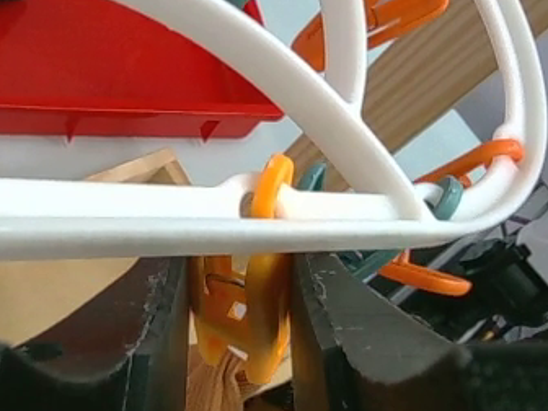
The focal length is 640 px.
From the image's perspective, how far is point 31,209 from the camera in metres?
0.086

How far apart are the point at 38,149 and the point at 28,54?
11.5 cm

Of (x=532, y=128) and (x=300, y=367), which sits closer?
(x=300, y=367)

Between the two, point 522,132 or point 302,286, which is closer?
point 302,286

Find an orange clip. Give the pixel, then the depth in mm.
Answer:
(261, 297), 122 mm

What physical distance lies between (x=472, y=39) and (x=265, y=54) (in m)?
0.234

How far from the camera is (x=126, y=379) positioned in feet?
0.235

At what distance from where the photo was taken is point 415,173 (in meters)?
0.842

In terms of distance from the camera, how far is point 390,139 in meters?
0.371

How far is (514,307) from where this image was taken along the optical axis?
0.642 metres

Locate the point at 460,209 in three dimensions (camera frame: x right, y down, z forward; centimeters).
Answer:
(3.9, 0.1, 13.6)

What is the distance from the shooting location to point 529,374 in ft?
0.124

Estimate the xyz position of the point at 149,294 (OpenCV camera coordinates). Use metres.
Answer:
(-0.019, 0.013, 0.101)

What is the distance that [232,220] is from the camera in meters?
0.104

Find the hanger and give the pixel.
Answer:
(214,35)

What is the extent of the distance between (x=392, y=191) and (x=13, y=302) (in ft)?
1.553

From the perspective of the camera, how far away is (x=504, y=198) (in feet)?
0.475

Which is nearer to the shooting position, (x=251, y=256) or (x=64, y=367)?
(x=64, y=367)

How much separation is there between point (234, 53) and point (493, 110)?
0.887 metres
